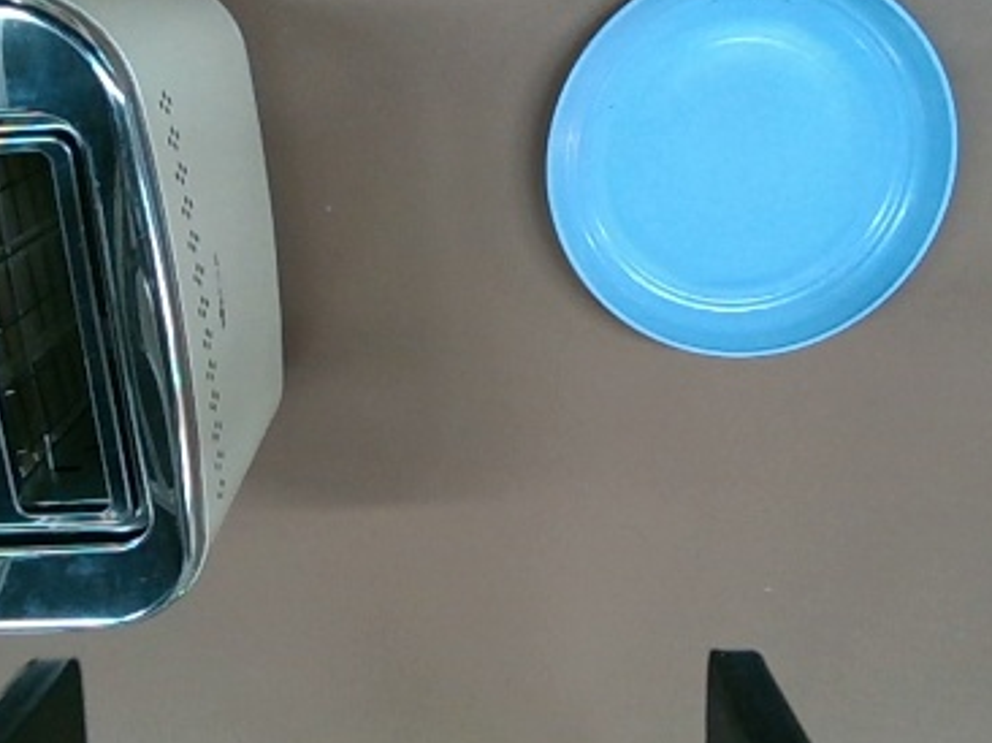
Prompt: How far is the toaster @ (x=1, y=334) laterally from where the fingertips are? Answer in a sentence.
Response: The sideways correction needed to align the end effector with the toaster @ (x=1, y=334) is 6.4 inches left.

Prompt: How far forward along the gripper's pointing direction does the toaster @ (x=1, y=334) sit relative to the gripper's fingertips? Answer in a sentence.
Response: Ignoring sideways offset, the toaster @ (x=1, y=334) is ahead of the fingertips along the gripper's axis by 8.9 inches.

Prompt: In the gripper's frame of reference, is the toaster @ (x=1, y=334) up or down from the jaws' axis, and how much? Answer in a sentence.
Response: In the end effector's frame, the toaster @ (x=1, y=334)'s up/down displacement from the approach line is 0.8 inches up.

